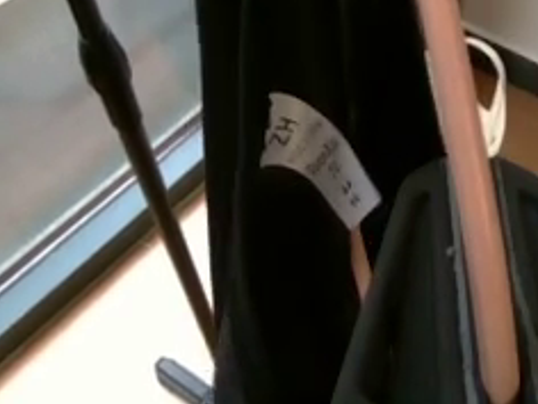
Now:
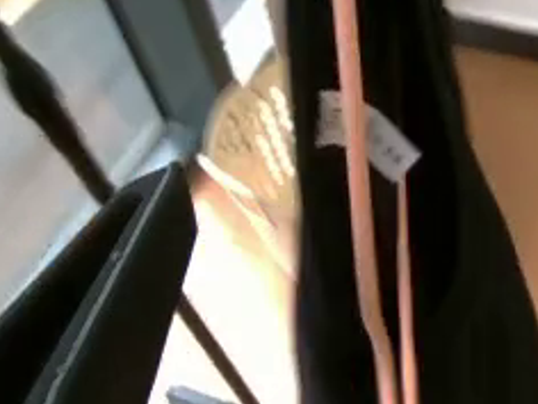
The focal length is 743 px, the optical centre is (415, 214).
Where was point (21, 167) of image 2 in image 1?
[59, 102]
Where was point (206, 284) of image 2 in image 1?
hidden
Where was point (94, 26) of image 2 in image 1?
out of view
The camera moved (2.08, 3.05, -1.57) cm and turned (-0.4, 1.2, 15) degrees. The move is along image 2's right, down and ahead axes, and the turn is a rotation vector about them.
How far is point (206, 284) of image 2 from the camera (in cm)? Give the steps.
Same point in image 1: hidden, so can't triangulate
Estimated depth: about 143.2 cm
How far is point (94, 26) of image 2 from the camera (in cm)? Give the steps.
Same point in image 1: out of view, so can't triangulate
Estimated depth: about 133.6 cm
